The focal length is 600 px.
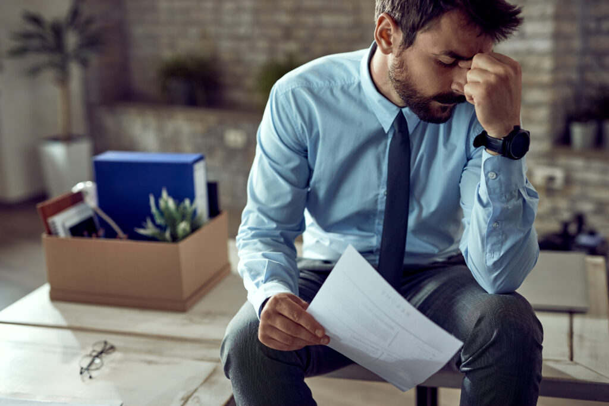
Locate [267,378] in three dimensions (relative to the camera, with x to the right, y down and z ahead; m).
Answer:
(-0.06, 0.29, 0.99)

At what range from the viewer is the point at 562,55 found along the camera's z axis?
310 centimetres

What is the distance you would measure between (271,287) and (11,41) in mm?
3466

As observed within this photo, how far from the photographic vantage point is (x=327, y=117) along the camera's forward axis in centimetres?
126

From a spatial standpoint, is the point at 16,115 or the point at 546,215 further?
the point at 16,115

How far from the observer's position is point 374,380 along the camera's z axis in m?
1.17

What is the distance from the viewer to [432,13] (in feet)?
3.48

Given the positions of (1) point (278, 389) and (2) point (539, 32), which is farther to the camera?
(2) point (539, 32)

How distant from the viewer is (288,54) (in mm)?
4016

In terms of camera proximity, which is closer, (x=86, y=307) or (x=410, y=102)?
(x=410, y=102)

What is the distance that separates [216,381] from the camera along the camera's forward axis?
3.66ft

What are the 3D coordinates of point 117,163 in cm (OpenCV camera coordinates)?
(-47, -10, 150)

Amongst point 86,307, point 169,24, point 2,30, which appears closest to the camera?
point 86,307

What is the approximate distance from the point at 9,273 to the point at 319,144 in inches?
89.9

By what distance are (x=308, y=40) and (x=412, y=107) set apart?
297 centimetres

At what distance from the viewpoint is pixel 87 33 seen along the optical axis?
165 inches

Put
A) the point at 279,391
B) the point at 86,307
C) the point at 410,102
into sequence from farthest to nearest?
the point at 86,307
the point at 410,102
the point at 279,391

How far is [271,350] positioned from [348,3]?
3.24m

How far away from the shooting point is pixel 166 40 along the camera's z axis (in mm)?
4434

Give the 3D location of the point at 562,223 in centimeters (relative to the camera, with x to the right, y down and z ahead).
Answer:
(111, 9, 258)

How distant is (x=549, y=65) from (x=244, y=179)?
1.95 m

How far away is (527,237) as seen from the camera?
3.59 ft

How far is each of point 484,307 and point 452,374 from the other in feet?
0.60
